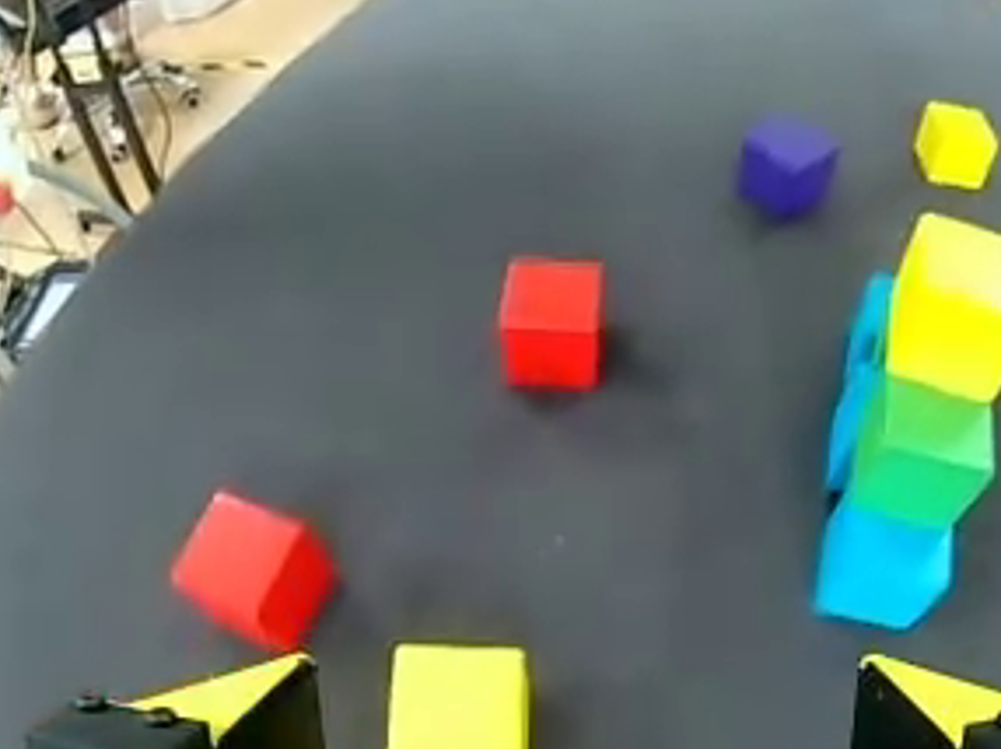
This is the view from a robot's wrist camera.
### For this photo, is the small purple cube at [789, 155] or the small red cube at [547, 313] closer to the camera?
That's the small red cube.

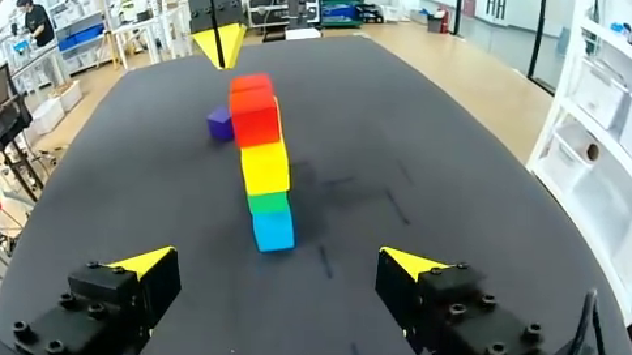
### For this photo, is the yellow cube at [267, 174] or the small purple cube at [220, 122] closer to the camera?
That's the yellow cube.

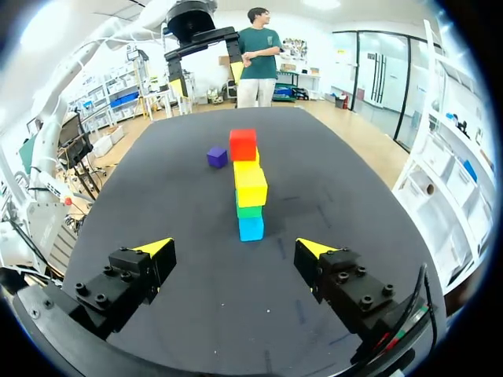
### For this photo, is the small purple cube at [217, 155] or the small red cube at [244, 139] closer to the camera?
That's the small red cube.

